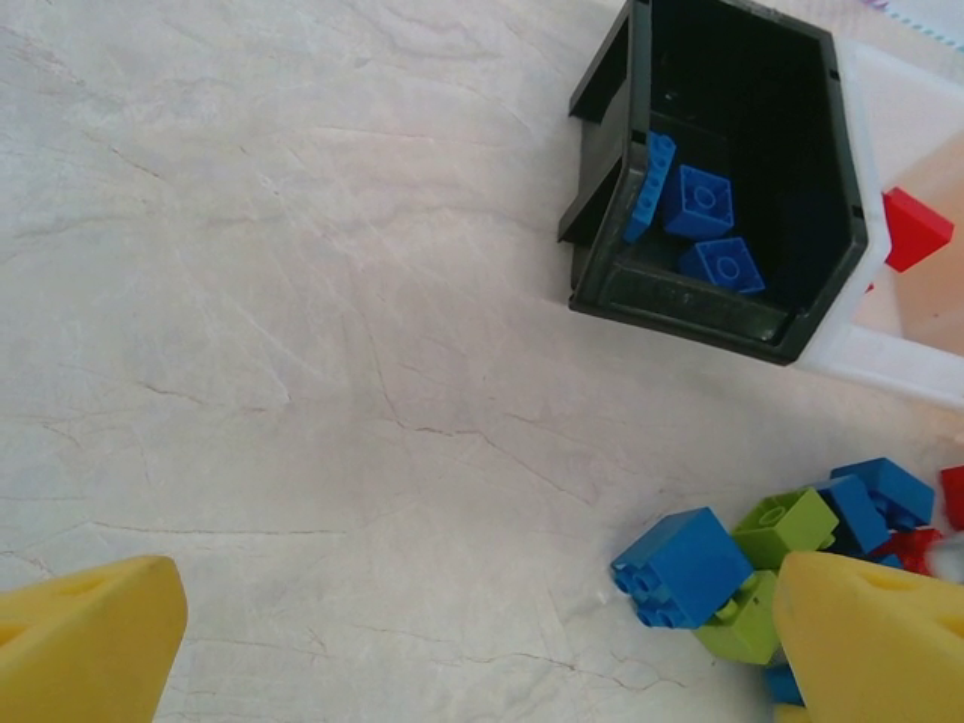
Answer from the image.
Question: Would the blue plastic lego brick at pixel 684,568 survive a crop that discards everything to the right of the gripper?
1) yes
2) no
Answer: 2

Question: From the viewpoint of someone looking back toward the camera, is the lime green lego at pixel 741,633 on their right or left?
1) right
2) left
Answer: 2

Question: If a curtain were drawn across the photo starting from the right edge, would the lime green lego at pixel 741,633 be hidden before the centre is?
1) no
2) yes
Answer: 2

